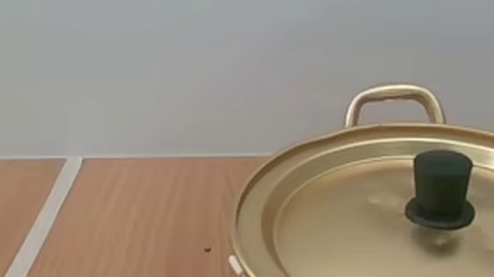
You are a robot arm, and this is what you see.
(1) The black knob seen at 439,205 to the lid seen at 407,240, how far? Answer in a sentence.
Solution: It comes to 1.9 centimetres.
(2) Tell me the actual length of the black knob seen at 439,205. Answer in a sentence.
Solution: My estimate is 3.1 centimetres.
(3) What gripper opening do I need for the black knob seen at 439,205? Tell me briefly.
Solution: About 2.0 centimetres across.
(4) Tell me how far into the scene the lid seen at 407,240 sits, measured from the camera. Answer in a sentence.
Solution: I'd estimate 27.1 centimetres.
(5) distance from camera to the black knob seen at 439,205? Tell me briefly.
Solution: Roughly 27.2 centimetres.
